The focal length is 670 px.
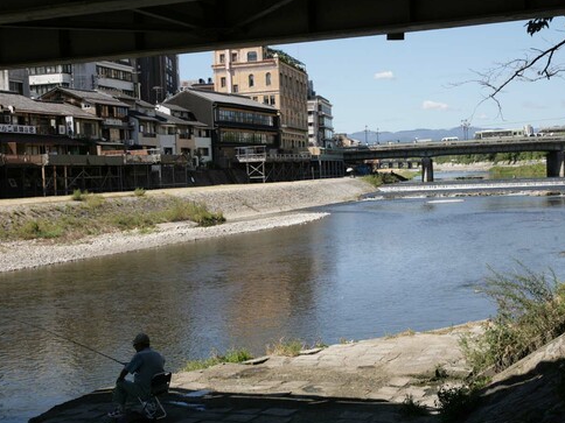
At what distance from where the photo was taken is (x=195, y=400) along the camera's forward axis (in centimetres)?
1077

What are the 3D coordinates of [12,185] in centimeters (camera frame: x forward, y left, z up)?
(5360, 2184, 207)

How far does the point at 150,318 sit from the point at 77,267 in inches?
549

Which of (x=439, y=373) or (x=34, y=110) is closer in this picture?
(x=439, y=373)

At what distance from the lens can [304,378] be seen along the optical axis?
38.8 feet

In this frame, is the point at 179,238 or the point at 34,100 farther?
the point at 34,100

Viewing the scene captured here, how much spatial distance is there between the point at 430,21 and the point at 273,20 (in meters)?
2.41

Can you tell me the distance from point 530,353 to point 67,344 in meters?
13.0

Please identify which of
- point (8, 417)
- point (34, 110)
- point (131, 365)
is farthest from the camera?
point (34, 110)

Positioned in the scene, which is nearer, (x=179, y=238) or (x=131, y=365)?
(x=131, y=365)

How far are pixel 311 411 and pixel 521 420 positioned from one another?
3456mm

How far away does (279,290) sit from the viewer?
84.3 feet

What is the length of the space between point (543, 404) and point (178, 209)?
161 ft

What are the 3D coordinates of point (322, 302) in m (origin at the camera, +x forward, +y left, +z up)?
(23.11, -1.40, -3.16)

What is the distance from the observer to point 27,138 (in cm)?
5918

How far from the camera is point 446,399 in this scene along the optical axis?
8.59 meters

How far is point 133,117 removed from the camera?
248 ft

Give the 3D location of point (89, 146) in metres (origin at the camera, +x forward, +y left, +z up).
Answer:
(67.15, 19.53, 6.61)

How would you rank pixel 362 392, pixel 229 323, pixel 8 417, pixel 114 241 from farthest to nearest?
pixel 114 241 > pixel 229 323 > pixel 8 417 > pixel 362 392

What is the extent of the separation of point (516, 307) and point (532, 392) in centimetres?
392

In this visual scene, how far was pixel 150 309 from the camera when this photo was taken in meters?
23.1

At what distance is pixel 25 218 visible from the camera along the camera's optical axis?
139ft

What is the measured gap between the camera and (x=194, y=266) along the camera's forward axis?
33.2 metres
